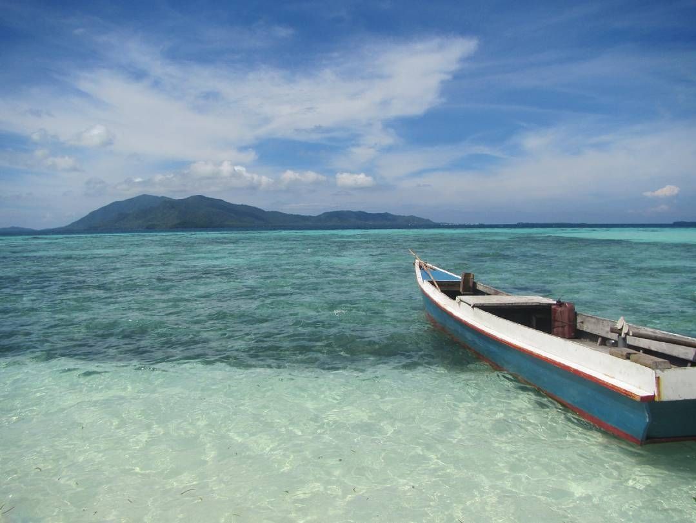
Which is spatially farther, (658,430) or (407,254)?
(407,254)

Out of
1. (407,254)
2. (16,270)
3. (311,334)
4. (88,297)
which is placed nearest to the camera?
(311,334)

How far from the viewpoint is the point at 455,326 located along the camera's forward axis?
11.8 meters

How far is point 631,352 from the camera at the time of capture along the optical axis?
7.35 metres

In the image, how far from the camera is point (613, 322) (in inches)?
367

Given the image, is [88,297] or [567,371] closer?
[567,371]

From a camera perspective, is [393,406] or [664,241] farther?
[664,241]

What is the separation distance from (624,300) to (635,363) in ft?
46.5

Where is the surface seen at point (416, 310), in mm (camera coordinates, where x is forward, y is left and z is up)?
(16763, -2690, -1919)

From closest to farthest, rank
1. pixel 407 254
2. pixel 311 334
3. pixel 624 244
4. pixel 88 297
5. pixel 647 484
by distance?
1. pixel 647 484
2. pixel 311 334
3. pixel 88 297
4. pixel 407 254
5. pixel 624 244

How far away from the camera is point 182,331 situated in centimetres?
1396

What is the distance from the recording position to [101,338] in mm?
13256

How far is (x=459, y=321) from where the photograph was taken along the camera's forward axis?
1131 centimetres

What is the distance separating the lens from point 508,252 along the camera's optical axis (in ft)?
148

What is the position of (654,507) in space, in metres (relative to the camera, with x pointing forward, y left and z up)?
(5.56, -4.00, -3.21)

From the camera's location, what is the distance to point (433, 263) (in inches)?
1386

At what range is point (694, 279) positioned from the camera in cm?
2419

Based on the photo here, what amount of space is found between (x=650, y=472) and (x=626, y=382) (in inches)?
51.2

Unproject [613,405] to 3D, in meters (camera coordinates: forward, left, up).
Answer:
(6.75, -4.21, -2.29)

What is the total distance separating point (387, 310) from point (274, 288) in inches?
303

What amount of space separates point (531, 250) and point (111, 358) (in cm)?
4469

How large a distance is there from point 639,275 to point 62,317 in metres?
30.5

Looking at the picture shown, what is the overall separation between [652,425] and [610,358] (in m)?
1.08
